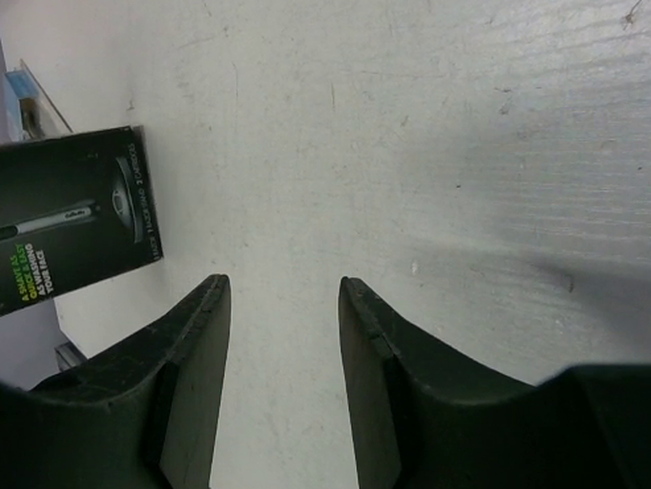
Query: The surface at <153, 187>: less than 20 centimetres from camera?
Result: No.
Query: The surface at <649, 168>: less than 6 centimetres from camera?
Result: No.
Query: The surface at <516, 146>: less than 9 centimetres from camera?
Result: No.
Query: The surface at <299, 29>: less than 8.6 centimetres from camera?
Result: No.
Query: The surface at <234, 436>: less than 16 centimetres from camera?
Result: No.
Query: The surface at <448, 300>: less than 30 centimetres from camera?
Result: Yes.
